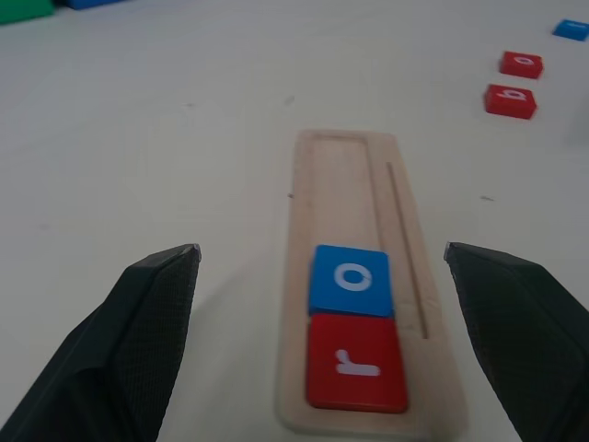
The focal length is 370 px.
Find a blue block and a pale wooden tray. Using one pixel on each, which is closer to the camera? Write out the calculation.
Blue block: at (351, 278), depth ≈ 12.8 cm
Pale wooden tray: at (352, 198), depth ≈ 17.7 cm
Comparison: 12.8 < 17.7
Closer: blue block
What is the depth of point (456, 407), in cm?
10.6
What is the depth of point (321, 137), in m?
0.214
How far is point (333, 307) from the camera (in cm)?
12.0
